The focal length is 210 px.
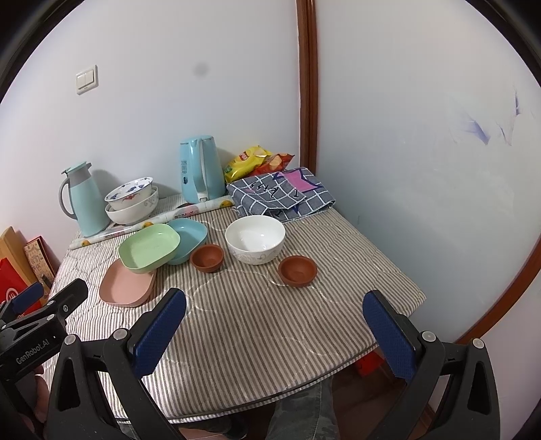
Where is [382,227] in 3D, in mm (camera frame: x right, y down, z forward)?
(329, -12, 583)

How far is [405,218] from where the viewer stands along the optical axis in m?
0.484

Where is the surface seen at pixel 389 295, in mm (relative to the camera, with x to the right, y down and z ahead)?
(225, 127, 352)

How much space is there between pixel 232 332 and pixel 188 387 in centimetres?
11.9

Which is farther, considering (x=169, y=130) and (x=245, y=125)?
(x=245, y=125)

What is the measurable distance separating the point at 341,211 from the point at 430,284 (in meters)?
0.430

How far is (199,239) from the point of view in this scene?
0.480 metres

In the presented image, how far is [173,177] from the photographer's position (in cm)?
67.8

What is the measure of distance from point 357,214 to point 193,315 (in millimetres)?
591

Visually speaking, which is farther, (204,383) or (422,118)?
(422,118)

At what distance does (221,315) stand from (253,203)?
28.7cm

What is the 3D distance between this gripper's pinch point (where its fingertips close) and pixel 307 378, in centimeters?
21.6

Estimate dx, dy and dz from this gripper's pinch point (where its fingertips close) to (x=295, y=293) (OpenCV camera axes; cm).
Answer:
(3.5, 7.7, 23.9)

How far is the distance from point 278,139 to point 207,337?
28.58 inches

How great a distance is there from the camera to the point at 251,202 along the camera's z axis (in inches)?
20.45

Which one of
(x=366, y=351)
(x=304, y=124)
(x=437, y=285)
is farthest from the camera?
(x=304, y=124)

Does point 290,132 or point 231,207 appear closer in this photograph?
point 231,207

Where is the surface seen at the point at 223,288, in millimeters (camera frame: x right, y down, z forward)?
(-98, 108, 379)

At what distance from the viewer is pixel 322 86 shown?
616 mm

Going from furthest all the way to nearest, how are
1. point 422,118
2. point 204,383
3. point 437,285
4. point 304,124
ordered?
point 304,124
point 437,285
point 422,118
point 204,383

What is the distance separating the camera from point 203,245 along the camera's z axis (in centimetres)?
43.3

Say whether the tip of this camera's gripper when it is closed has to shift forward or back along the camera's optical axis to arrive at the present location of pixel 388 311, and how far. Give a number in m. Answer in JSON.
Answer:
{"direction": "back", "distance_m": 0.046}

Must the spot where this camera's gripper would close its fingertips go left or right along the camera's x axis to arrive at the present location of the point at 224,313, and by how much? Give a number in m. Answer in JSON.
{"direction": "left", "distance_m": 0.088}

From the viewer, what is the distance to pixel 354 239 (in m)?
0.490

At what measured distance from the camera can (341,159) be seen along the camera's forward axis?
676mm

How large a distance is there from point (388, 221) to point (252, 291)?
17.33 inches

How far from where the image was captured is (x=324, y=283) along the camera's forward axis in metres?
0.384
